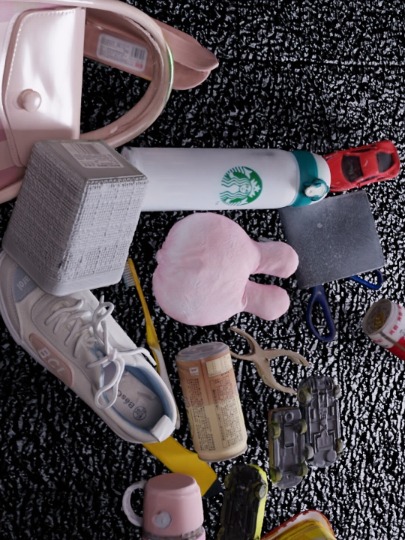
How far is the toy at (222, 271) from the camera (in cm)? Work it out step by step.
Endpoints: (155, 268), (297, 268)
True span ≈ 15.2 cm
Span in pixels = 297 − 155 = 142 px
Focal length ≈ 690 px
Distance = focal length × true span / span in pixels = 690 × 15.2 / 142 = 73.9 cm
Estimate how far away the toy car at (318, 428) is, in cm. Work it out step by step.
Endpoints: (317, 376), (324, 467)
True span ≈ 10.6 cm
Span in pixels = √((324 − 317)² + (467 − 376)²) = 91 px
Distance = focal length × true span / span in pixels = 690 × 10.6 / 91 = 80.4 cm
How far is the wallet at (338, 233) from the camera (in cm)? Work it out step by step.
Endpoints: (286, 240), (373, 216)
True span ≈ 10.5 cm
Span in pixels = √((373 − 286)² + (240 − 216)²) = 90 px
Distance = focal length × true span / span in pixels = 690 × 10.5 / 90 = 80.5 cm
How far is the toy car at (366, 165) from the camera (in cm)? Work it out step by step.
Endpoints: (330, 173), (399, 157)
True span ≈ 8.4 cm
Span in pixels = √((399 − 330)² + (173 − 157)²) = 71 px
Distance = focal length × true span / span in pixels = 690 × 8.4 / 71 = 81.6 cm
